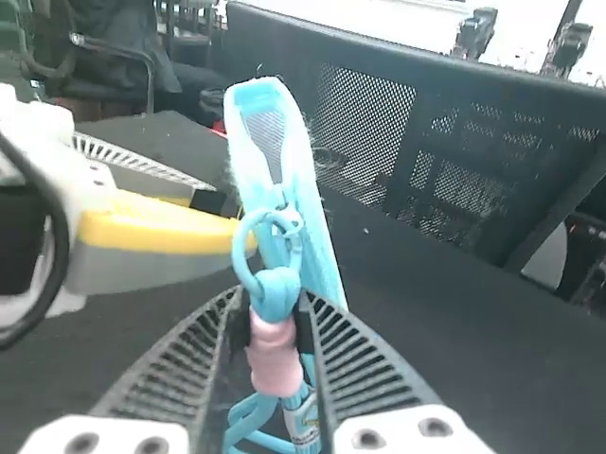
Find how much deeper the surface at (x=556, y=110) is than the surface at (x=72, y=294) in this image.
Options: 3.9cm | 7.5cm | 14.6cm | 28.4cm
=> 28.4cm
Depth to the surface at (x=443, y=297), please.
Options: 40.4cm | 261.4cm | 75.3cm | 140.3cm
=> 40.4cm
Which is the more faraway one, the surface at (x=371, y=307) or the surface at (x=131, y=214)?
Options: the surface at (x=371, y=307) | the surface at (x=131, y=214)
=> the surface at (x=371, y=307)
